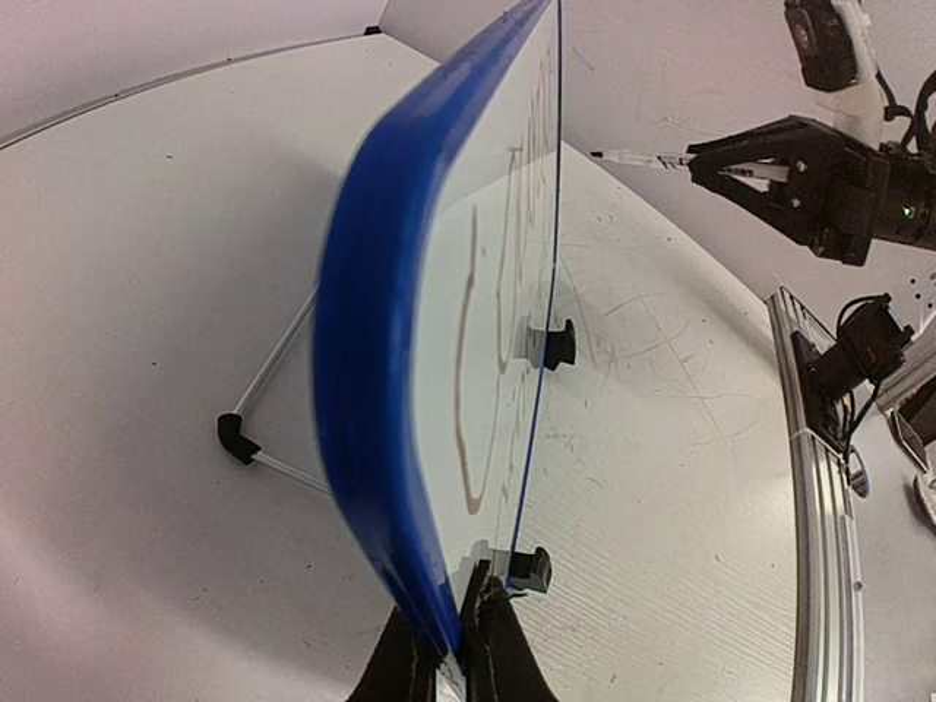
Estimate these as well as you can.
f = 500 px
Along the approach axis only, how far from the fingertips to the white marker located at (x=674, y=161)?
It's 20.3 centimeters.

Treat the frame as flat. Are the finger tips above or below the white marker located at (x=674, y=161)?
The finger tips appear below the white marker located at (x=674, y=161) in the frame.

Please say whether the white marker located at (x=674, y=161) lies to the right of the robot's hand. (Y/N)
Y.

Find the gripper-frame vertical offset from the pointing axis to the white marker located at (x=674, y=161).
Moving 7.1 centimeters up aligns it.

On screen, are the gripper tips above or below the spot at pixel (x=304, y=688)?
The gripper tips appear above the spot at pixel (x=304, y=688) in the photo.

